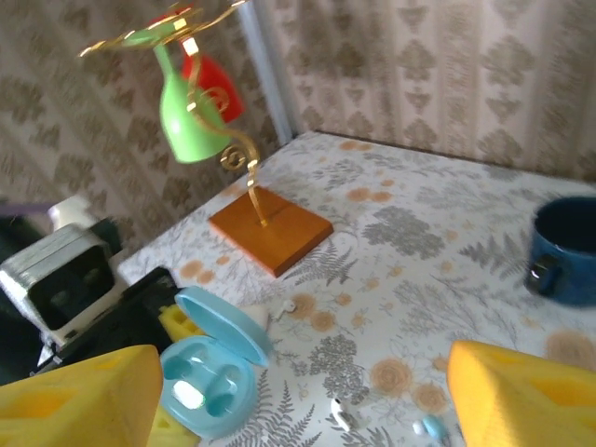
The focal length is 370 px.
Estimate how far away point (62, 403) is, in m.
0.069
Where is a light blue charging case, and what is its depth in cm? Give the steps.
Pixel: (209, 365)
Edges: (191, 430), (229, 305)
Size in pixels = sqrt((229 - 191)^2 + (430 - 305)^2) = 131 px
True size ≈ 5.9 cm
Depth = focal length * true size / size in pixels = 370 * 5.9 / 131 = 16.7 cm
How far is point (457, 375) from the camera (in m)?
0.091
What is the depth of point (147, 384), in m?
0.087
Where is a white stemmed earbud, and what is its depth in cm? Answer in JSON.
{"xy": [338, 412], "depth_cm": 35.3}
